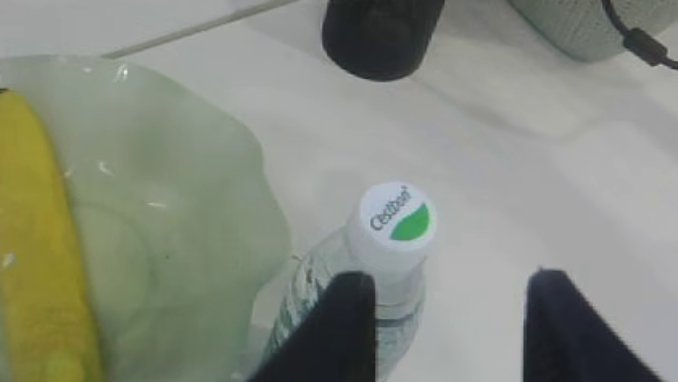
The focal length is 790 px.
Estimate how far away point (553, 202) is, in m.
0.56
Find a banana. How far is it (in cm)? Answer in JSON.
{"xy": [44, 303], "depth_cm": 37.0}
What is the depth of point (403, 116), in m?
0.57
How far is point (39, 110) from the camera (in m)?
0.43
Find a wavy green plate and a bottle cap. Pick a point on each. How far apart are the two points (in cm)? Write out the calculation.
Wavy green plate: at (184, 234), depth ≈ 44.9 cm
Bottle cap: at (392, 228), depth ≈ 28.6 cm
Gap across the image ≈ 12.9 cm
Depth gap = 44.9 - 28.6 = 16.3 cm
Total distance = sqrt(gap across the image^2 + depth gap^2) = sqrt(12.9^2 + 16.3^2) = 20.8 cm
